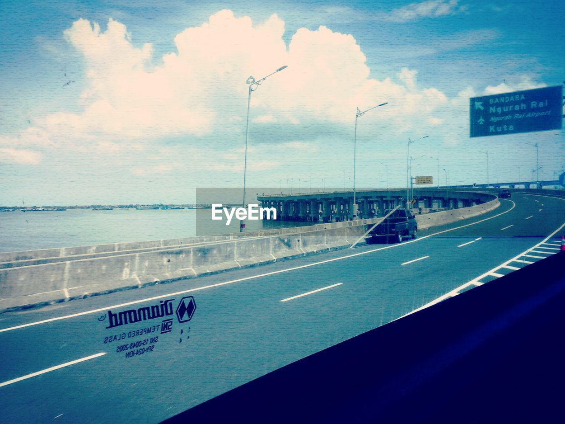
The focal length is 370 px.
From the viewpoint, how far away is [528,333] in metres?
2.19

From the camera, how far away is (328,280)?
37.8ft

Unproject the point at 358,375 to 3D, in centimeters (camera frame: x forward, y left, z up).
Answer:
(153, -32, -68)

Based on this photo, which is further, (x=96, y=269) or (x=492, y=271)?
(x=492, y=271)

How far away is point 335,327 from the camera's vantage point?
22.2ft

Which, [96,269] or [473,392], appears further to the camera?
[96,269]

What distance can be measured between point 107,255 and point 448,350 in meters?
18.0

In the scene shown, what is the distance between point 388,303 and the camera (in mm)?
8344

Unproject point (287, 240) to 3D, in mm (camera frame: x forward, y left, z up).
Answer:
(18313, -224, -1421)

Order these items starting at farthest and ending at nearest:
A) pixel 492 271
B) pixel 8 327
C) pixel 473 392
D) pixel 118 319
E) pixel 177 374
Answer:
pixel 492 271, pixel 8 327, pixel 177 374, pixel 118 319, pixel 473 392

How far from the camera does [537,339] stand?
7.18 ft

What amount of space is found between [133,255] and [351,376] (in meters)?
10.4

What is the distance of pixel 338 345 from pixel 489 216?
42.8 metres

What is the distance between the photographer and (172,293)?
971cm

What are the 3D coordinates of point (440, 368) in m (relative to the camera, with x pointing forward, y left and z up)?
(1.61, -0.69, -0.68)

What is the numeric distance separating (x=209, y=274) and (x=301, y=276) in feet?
10.7

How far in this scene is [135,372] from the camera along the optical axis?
456 cm

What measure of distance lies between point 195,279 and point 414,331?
34.9ft

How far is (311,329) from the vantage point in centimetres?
664

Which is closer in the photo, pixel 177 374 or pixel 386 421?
pixel 386 421

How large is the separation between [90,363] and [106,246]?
1749cm

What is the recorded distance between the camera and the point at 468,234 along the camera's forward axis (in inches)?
967

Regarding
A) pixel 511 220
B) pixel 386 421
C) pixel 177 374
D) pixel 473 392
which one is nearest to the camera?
pixel 386 421
